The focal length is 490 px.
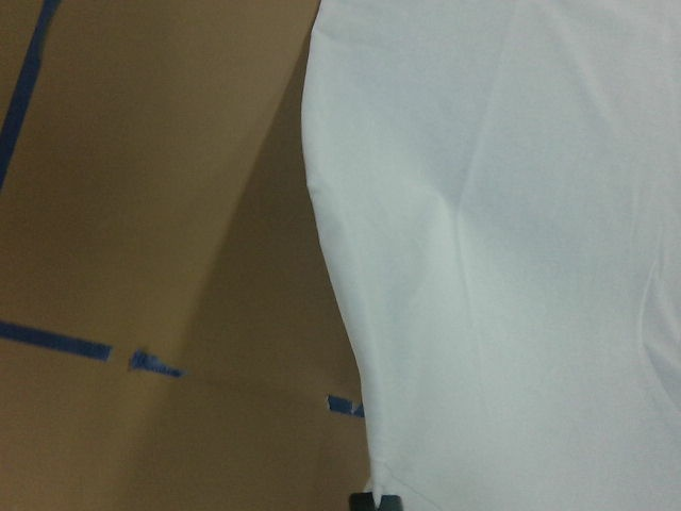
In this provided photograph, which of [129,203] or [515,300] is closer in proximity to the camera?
[129,203]

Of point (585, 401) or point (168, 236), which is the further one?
point (585, 401)

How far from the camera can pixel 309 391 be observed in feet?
1.13

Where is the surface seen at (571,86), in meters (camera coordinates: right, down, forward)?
(0.187, -0.139, 0.401)

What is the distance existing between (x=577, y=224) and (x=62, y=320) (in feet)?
1.25

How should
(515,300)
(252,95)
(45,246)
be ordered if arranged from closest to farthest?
(45,246), (252,95), (515,300)

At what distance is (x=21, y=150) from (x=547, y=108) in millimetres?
377

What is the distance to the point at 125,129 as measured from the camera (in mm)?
320

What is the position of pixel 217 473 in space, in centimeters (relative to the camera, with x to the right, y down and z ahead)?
(-8.2, 14.2, 32.8)

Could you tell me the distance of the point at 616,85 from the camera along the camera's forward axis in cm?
41.2

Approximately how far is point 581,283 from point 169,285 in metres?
0.32

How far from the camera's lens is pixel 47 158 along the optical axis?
1.013 feet

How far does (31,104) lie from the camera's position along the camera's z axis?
1.009 feet

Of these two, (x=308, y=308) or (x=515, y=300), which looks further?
(x=515, y=300)

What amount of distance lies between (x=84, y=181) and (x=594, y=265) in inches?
15.09

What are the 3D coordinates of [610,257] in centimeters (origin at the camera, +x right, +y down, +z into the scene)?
(22.1, -0.1, 40.6)

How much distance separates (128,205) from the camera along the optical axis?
320mm

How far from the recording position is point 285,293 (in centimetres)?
34.2

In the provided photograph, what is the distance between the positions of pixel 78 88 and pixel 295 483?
29.7cm

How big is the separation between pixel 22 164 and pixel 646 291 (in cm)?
47.3

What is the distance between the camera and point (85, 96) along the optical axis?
31.5 centimetres

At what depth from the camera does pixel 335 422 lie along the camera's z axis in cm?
34.7

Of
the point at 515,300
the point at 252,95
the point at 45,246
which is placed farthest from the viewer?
the point at 515,300
